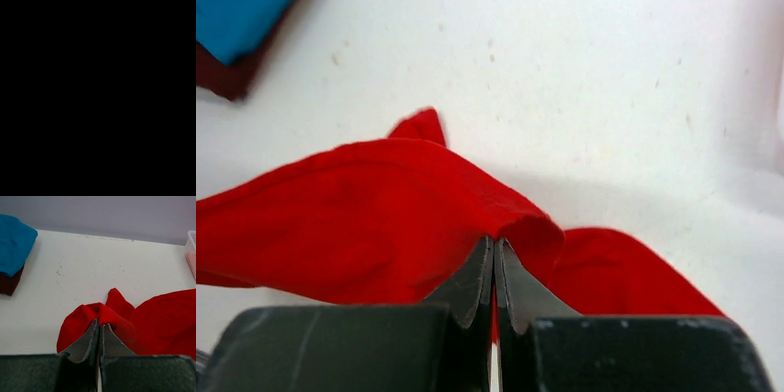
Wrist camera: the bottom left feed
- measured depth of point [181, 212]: 0.72 m.
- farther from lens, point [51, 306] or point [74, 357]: Point [51, 306].
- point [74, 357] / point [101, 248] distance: 0.69 m.
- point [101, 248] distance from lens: 0.72 m.
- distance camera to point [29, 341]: 0.47 m.
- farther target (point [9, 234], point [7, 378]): Point [9, 234].
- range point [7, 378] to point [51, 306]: 0.52 m.
